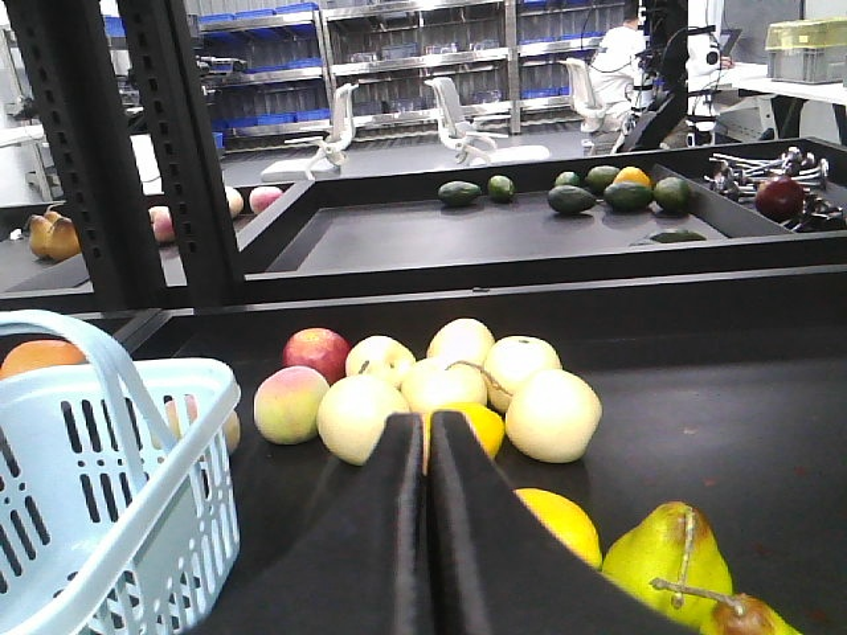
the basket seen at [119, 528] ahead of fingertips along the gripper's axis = 6 in.
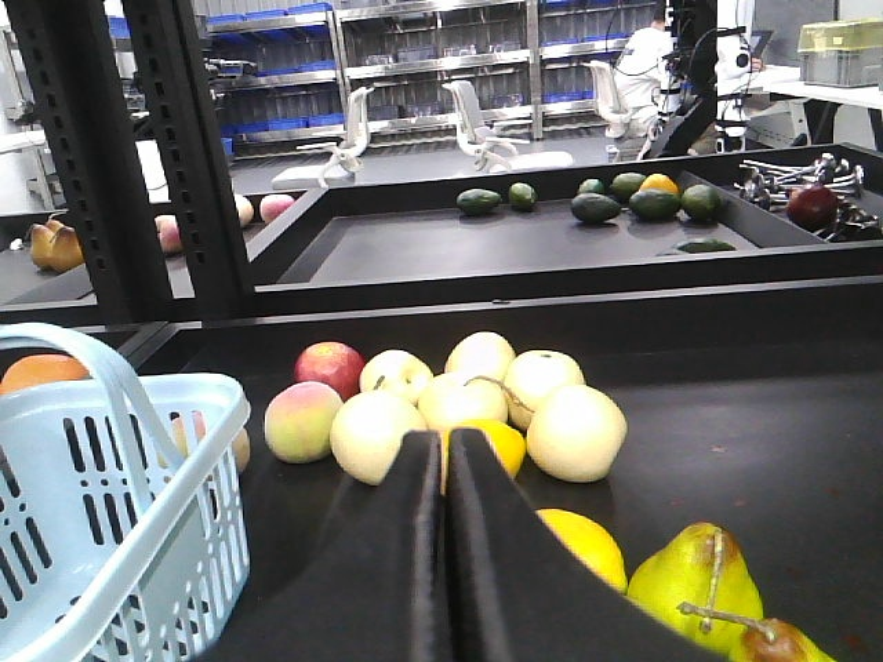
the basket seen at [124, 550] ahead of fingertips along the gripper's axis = 6 in.
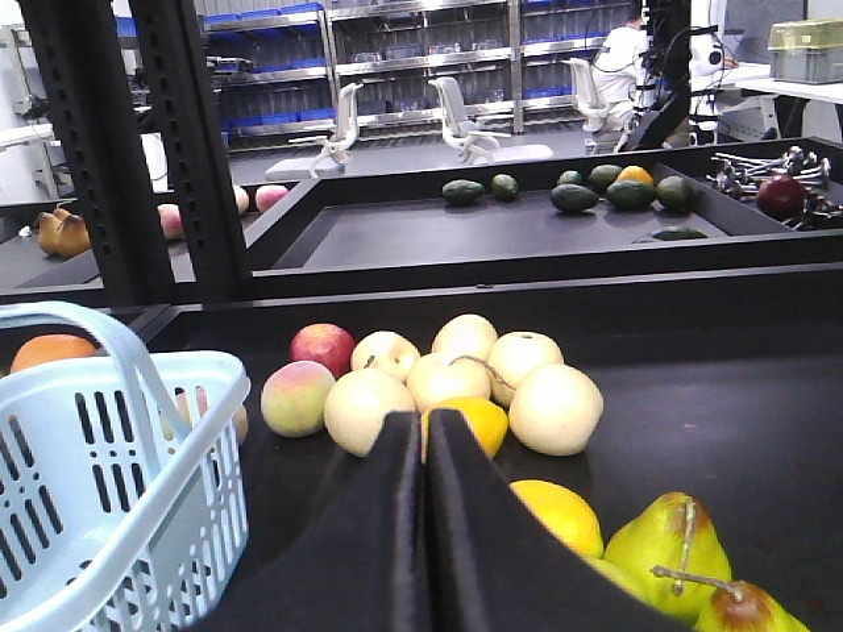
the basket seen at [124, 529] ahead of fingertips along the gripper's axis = 6 in.
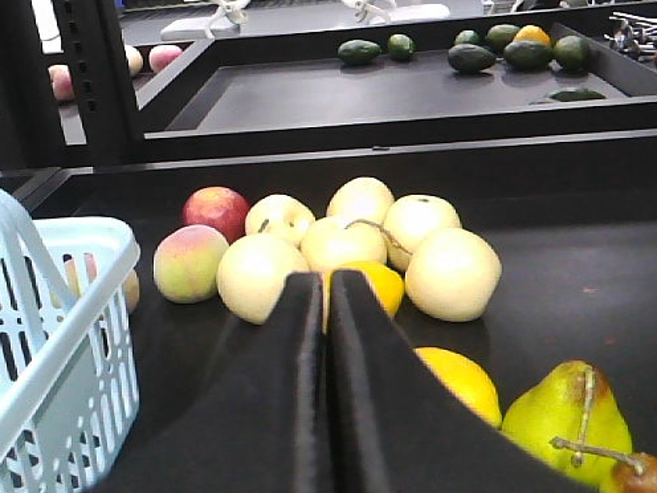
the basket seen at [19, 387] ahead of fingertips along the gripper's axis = 6 in.
